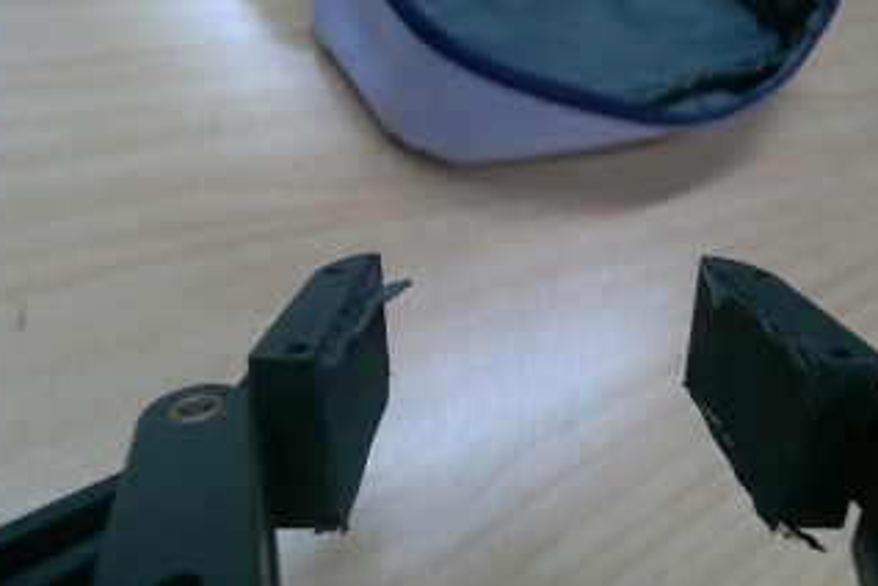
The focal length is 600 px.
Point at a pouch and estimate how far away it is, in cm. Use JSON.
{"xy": [509, 67], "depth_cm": 17.1}
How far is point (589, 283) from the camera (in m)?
0.192
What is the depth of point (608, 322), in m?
0.185
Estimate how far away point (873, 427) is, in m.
0.073
